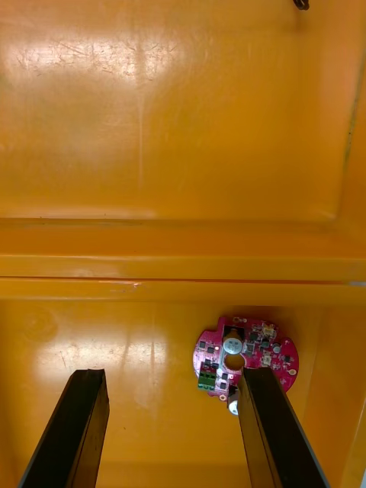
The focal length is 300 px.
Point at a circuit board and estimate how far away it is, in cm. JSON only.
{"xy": [217, 361], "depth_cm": 26.6}
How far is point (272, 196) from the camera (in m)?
0.229
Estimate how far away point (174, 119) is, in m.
0.213
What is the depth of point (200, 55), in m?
0.201
